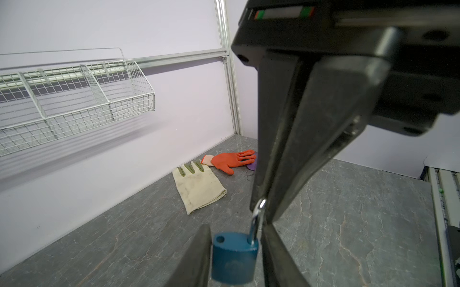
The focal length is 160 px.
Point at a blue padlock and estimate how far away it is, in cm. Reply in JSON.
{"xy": [235, 246], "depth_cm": 8.3}
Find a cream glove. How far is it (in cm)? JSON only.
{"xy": [200, 187], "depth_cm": 52.7}
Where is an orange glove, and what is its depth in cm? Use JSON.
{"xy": [226, 160], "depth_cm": 62.7}
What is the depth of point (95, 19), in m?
0.440
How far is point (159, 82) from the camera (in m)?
0.605
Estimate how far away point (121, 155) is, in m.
0.556
